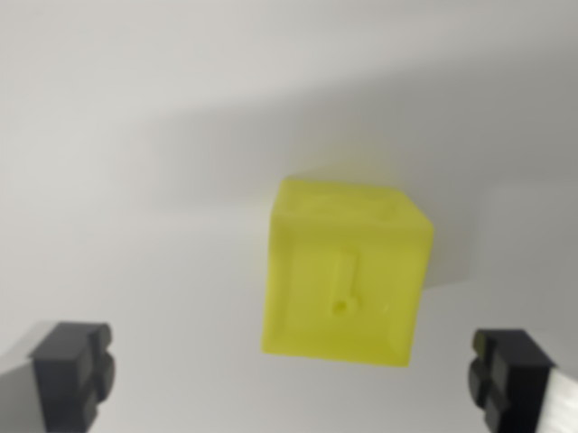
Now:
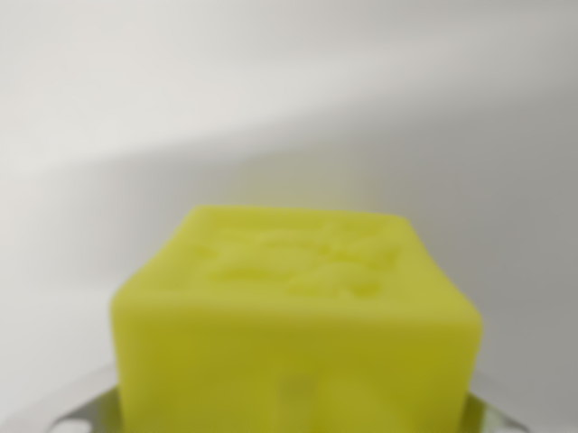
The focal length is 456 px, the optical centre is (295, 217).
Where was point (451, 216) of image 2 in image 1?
[444, 206]
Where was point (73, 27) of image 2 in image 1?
[194, 69]
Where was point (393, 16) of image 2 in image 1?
[410, 69]
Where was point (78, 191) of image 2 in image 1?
[186, 180]
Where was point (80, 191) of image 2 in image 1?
[188, 180]
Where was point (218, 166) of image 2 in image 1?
[284, 166]
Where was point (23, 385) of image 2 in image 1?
[132, 319]
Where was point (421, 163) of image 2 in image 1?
[425, 169]
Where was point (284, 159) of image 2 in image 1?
[330, 162]
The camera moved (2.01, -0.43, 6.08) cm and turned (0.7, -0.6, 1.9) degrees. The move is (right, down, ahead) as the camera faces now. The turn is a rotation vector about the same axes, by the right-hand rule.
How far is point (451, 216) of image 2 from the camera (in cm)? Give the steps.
In image 1: (444, 206)
Lens distortion: small
Without the rotation = (444, 206) rotated by (-0.7, 0.6, -1.9) degrees = (449, 207)
Parallax in y = 207 - 216 = -9 px, too small to triangulate
Depth by eye: about 14.2 cm
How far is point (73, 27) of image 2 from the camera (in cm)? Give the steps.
In image 1: (194, 69)
Lens distortion: small
Without the rotation = (194, 69) rotated by (-0.7, 0.6, -1.9) degrees = (195, 79)
Parallax in x = 195 - 73 = 122 px
Pixels from centre = 195 - 295 = -100 px
Depth = (focal length * move right - pixels from centre * move ahead) / parallax = (456 * 2.01 - (-100) * 6.08) / 122 = (916.56 - (-608)) / 122 = 1524.56 / 122 = 12.5 cm
